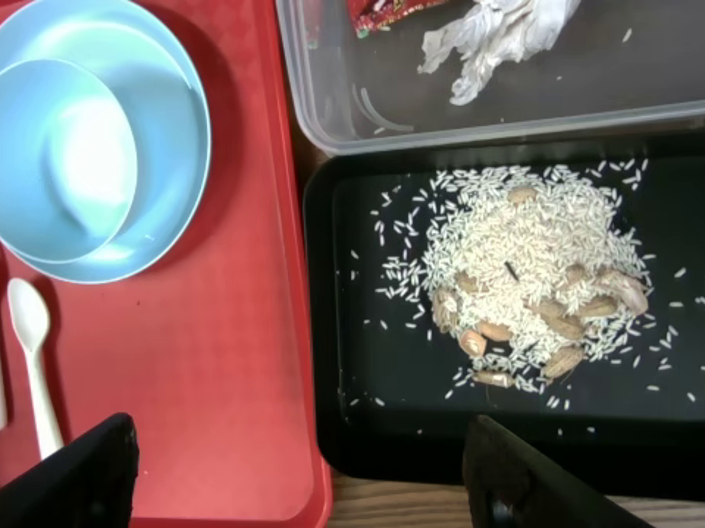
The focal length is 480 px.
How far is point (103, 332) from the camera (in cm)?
34.4
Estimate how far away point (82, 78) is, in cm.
29.7
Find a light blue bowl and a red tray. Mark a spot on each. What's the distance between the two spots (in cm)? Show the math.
Light blue bowl: pixel (50, 153), depth ≈ 32.9 cm
Red tray: pixel (178, 349), depth ≈ 33.2 cm
Offset across the image ≈ 16.3 cm
Depth offset = 33.2 - 32.9 = 0.3 cm
Total distance = √(offset across the image² + depth offset²) = √(16.3² + 0.3²) = 16.3 cm
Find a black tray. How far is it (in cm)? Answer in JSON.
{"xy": [671, 448], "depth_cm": 27.1}
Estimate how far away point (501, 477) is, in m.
0.077
